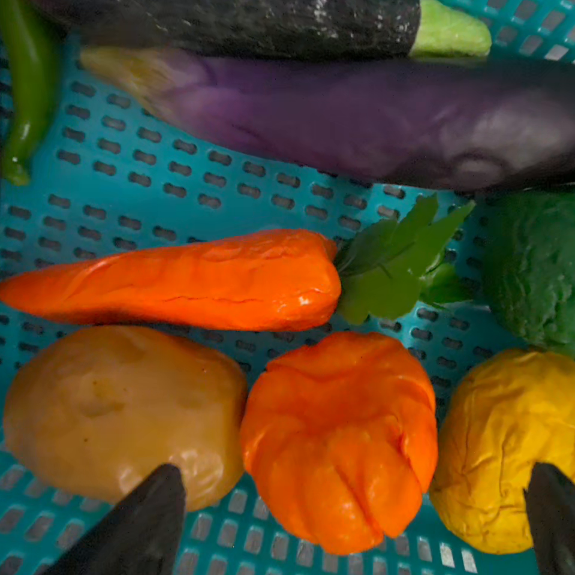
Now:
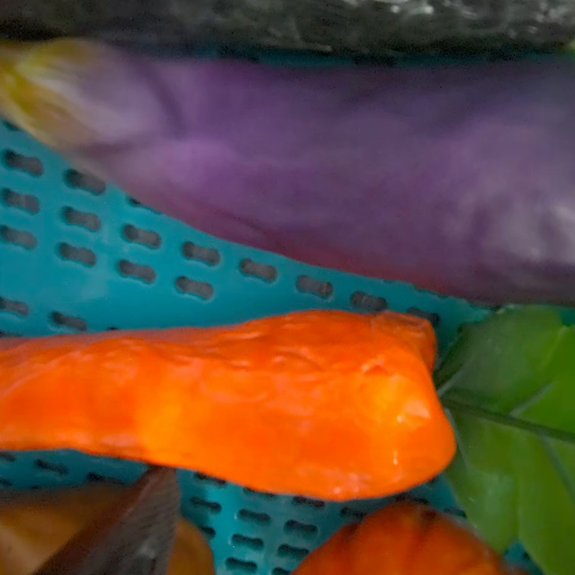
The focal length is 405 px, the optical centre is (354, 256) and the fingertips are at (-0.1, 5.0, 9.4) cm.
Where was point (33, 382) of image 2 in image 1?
[103, 270]
